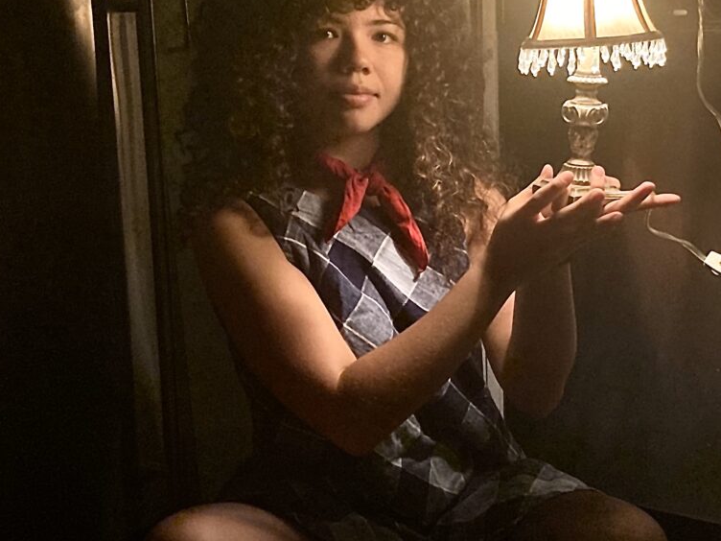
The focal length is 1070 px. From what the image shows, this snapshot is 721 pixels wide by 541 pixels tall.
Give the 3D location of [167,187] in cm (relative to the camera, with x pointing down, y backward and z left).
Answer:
(-11, -142, 25)

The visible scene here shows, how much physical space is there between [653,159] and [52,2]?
0.75 metres

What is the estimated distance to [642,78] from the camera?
4.33ft

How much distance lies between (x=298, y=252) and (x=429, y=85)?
0.76 ft

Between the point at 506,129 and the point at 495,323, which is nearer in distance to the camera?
the point at 495,323

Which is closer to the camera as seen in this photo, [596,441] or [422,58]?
[422,58]

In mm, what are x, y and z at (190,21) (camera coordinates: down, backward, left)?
(-310, -1358, 211)

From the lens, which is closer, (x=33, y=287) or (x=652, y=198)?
(x=652, y=198)

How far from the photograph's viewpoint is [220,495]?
118 centimetres

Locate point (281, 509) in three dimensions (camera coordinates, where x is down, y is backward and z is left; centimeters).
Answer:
(25, -112, 8)

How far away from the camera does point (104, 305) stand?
1.43 m

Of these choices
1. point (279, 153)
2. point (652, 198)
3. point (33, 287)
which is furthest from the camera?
point (33, 287)

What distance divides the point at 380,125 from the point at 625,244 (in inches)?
16.3

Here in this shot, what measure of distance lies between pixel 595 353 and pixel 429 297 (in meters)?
0.40

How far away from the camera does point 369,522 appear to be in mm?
1119

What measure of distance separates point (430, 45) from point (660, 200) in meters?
0.32

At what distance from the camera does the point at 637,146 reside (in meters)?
1.34

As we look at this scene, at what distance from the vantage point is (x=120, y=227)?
4.67 ft

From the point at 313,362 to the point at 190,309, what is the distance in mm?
482

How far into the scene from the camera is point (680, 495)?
1.45 meters

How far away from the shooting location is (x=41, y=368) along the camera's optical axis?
1359mm

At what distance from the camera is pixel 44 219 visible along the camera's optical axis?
4.38ft

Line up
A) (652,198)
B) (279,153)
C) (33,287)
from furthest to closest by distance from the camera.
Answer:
1. (33,287)
2. (279,153)
3. (652,198)
